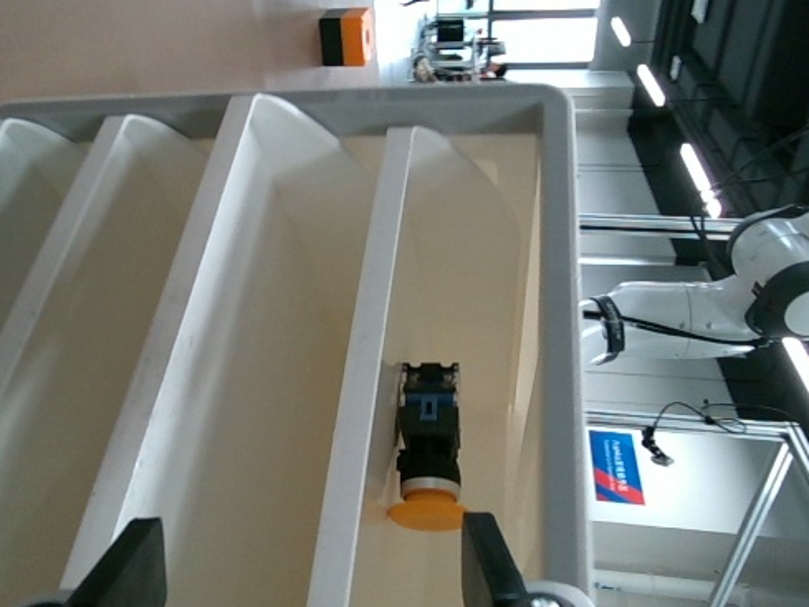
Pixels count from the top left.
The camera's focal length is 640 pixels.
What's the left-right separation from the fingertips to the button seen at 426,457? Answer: Right by 4.0 centimeters
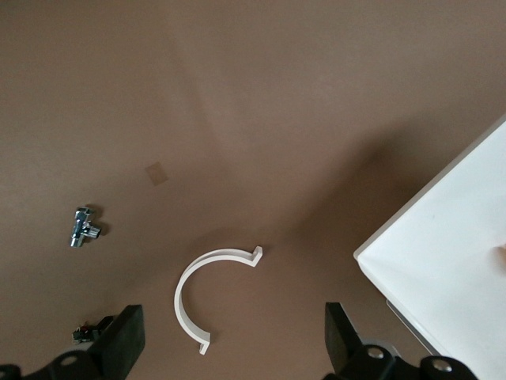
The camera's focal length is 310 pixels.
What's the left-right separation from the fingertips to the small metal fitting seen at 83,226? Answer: Left by 23.6 centimeters
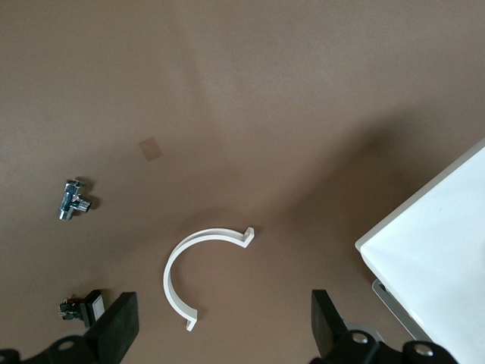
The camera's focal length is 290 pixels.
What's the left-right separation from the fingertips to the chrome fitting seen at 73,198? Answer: Left by 22.9 centimeters
